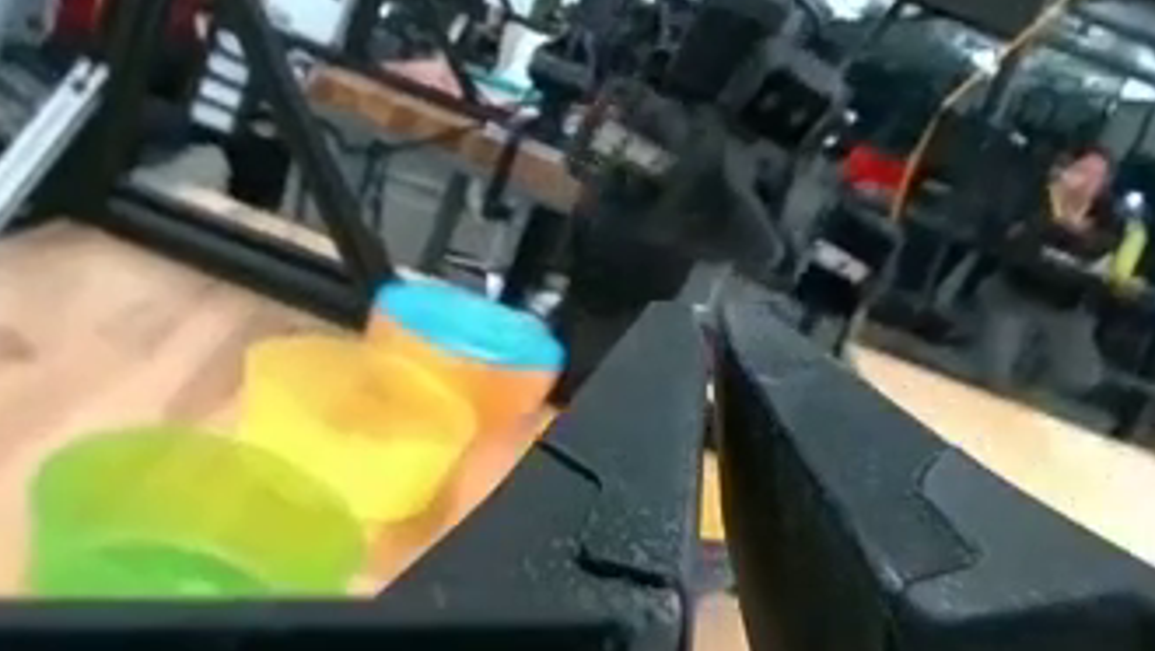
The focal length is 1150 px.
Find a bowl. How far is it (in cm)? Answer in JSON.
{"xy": [180, 519], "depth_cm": 45.1}
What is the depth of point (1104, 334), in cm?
453.1
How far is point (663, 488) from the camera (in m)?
0.069
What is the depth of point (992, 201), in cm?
454.1
